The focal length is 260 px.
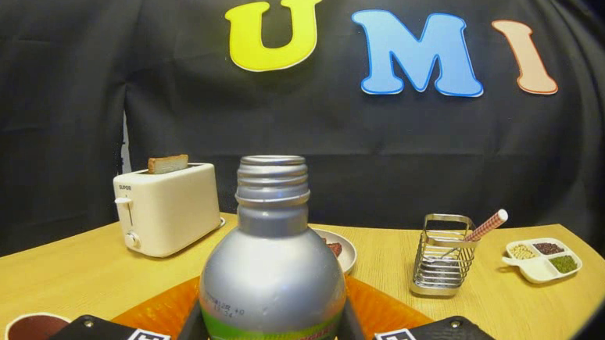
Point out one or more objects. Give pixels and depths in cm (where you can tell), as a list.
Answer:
- wooden table (91, 271): 29.0 cm
- striped straw (485, 227): 21.8 cm
- plate (341, 249): 36.7 cm
- cup (32, 331)
- wire basket (442, 255)
- toaster (169, 209): 39.4 cm

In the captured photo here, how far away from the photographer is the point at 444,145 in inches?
22.17

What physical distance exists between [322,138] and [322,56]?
10.11 inches

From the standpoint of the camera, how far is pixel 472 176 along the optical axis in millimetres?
547

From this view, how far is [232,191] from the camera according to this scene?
739mm

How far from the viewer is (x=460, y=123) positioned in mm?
545

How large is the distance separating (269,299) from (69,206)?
3.289 ft

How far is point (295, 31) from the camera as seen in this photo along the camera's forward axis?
63.4 cm

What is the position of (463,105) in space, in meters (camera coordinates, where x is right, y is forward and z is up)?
(0.411, 0.536, 0.187)

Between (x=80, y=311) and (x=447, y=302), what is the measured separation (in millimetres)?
476

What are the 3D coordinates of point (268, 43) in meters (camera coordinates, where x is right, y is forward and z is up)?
(-0.087, 0.662, 0.427)

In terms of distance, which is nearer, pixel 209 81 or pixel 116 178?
pixel 116 178

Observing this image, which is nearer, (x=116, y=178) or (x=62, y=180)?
(x=116, y=178)

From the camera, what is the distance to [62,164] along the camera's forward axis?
0.61m

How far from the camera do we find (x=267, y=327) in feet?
0.25

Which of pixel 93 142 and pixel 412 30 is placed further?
pixel 93 142

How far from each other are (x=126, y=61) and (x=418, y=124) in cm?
115.6

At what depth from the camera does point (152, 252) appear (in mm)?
370
